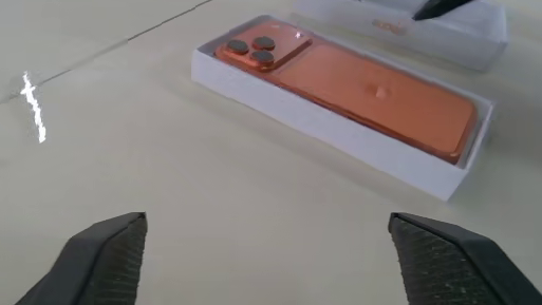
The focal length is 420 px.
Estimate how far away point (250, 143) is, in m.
0.24
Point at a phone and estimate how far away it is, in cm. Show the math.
Pixel: (369, 92)
Opposite edges: (237, 34), (469, 134)
Span in the image = √((469 − 237)² + (134 − 34)²) = 253 px
Physical span ≈ 16.1 cm
Depth = focal length × physical span / span in the image = 420 × 16.1 / 253 = 26.7 cm
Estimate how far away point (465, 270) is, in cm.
7.2
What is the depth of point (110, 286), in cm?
7.4
